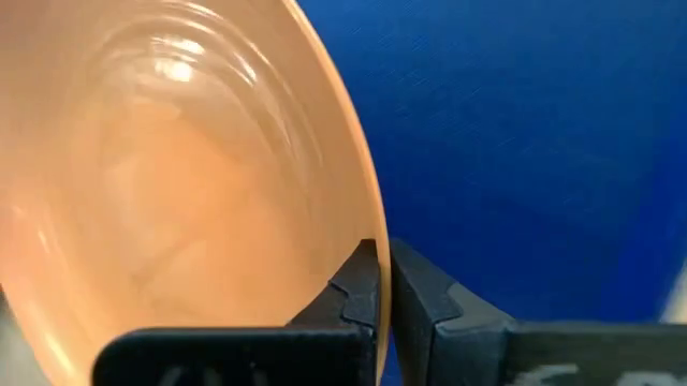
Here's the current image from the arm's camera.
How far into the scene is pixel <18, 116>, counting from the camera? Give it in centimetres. It's 16.1 cm away.
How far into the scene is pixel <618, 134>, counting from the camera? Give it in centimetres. It's 17.2 cm away.
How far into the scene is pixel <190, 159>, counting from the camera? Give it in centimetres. It's 15.1 cm away.
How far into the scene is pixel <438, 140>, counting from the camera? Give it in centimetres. It's 21.2 cm away.
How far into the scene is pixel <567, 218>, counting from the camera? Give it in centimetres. It's 18.0 cm away.
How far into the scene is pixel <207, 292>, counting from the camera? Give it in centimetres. It's 15.5 cm away.
